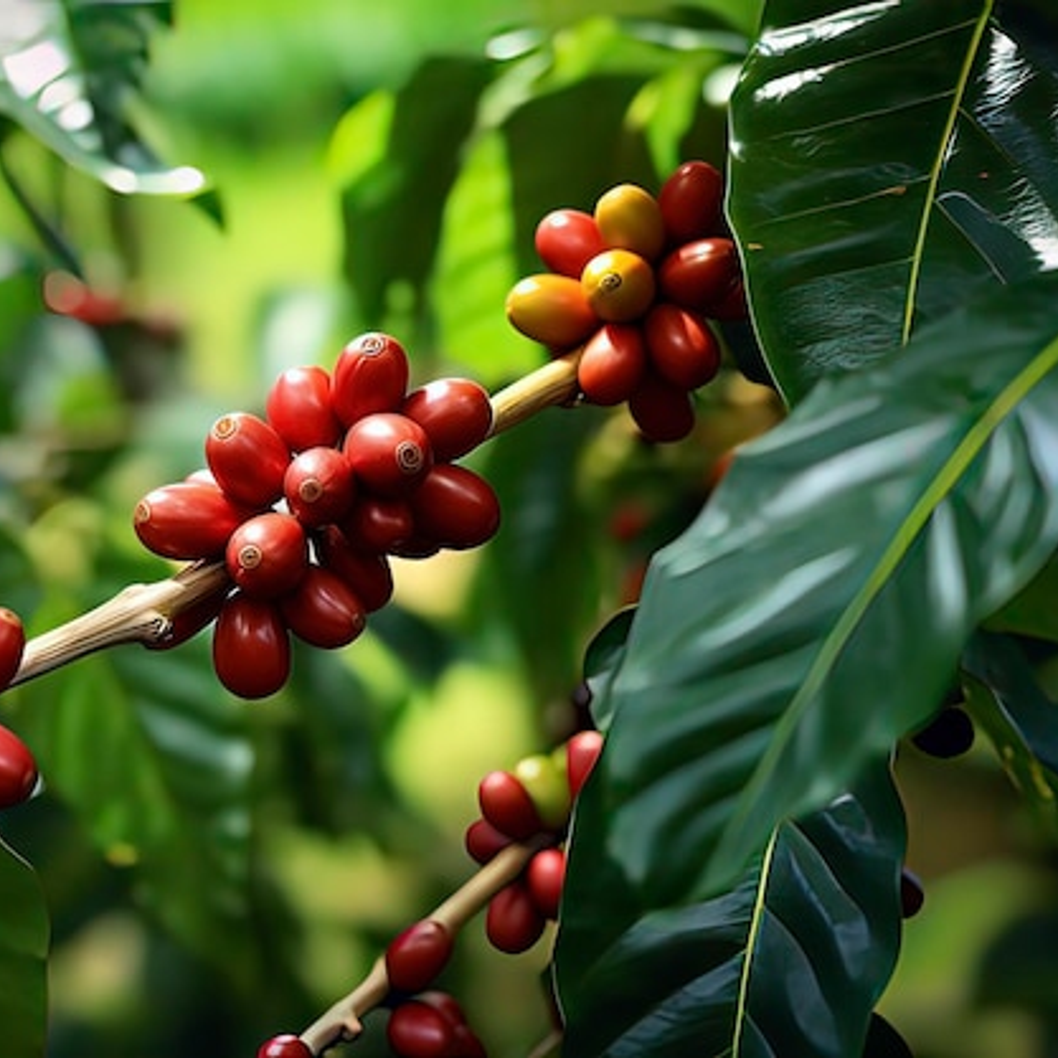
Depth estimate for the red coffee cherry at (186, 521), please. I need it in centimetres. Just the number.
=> 30
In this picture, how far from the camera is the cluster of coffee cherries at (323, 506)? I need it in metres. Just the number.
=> 0.30
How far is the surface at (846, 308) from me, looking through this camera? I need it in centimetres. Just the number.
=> 32
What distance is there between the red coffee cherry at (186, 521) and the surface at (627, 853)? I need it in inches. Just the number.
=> 3
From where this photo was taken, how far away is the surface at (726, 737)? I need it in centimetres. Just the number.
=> 26
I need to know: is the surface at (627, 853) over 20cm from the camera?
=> yes
